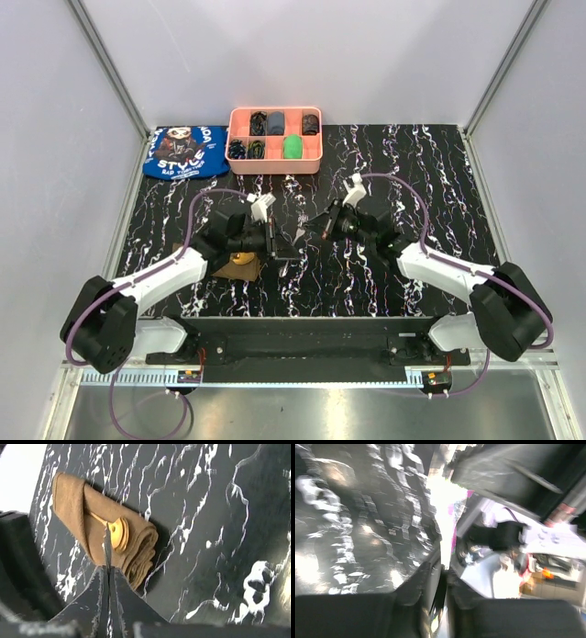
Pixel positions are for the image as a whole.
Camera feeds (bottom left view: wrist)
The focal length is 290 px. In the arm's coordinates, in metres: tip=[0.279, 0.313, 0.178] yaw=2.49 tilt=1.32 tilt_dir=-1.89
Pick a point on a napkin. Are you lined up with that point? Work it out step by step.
Napkin: at (84, 518)
Going straight down, the gripper lands at: (264, 591)
Offset right in the image: about -0.237 m
Offset up in the image: about 0.129 m
Image right, in the arm's axes = (cos(yaw), sin(yaw)) = (cos(2.49), sin(2.49)) = (-0.795, 0.606)
Image up, in the arm's axes = (-sin(yaw), cos(yaw)) = (-0.606, -0.795)
Move = offset right * image right + offset up * image up = -0.237 * (-0.795, 0.606) + 0.129 * (-0.606, -0.795) = (0.110, -0.246) m
New position = tip + move = (0.279, 0.313) + (0.110, -0.246) = (0.389, 0.067) m
Distance to move = sqrt(0.110^2 + (-0.246)^2) = 0.269 m
Lined up (within 0.02 m)? 0.269 >= 0.02, so no
